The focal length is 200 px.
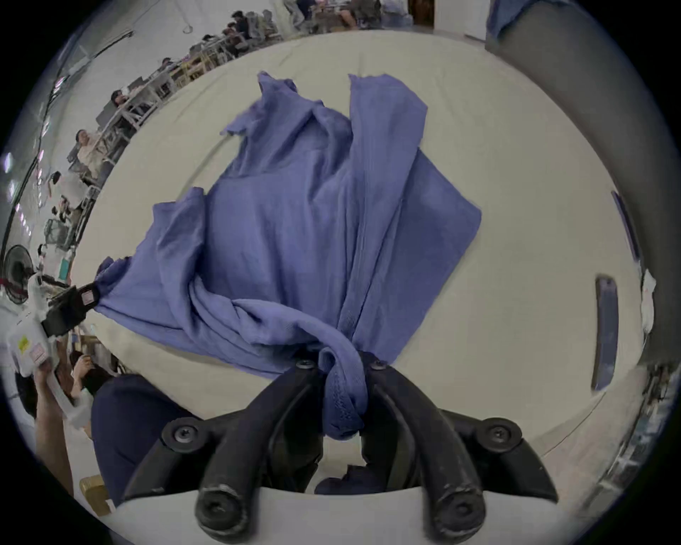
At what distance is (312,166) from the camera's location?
194mm

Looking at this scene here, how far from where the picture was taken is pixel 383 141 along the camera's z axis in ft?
0.46

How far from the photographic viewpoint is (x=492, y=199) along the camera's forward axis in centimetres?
16.8

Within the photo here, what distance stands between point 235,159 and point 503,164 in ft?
1.13

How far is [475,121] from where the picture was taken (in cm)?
19.8

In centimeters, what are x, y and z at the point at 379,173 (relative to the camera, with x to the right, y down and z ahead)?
(3.8, -9.8, 18.2)

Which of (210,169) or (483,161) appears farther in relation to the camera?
(210,169)

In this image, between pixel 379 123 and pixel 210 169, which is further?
pixel 210 169

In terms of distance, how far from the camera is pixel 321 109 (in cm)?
15.0

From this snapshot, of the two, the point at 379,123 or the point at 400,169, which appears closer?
the point at 379,123

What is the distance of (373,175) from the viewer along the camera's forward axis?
18.3 centimetres

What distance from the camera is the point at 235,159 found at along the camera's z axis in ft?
0.70

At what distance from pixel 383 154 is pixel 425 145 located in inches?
3.76

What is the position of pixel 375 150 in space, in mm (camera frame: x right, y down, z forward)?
(28, -96, 140)

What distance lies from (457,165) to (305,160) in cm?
17.0

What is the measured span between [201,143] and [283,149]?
0.861 feet

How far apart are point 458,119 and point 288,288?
31.6 centimetres

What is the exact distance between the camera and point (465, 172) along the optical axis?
177 millimetres

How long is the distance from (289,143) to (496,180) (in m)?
0.23

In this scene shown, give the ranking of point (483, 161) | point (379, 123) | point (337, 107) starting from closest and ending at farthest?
point (379, 123) < point (483, 161) < point (337, 107)

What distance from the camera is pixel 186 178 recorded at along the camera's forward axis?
0.24m

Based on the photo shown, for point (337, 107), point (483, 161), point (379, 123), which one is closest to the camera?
point (379, 123)

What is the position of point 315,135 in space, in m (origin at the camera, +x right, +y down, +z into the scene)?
(-0.023, -0.128, 0.159)
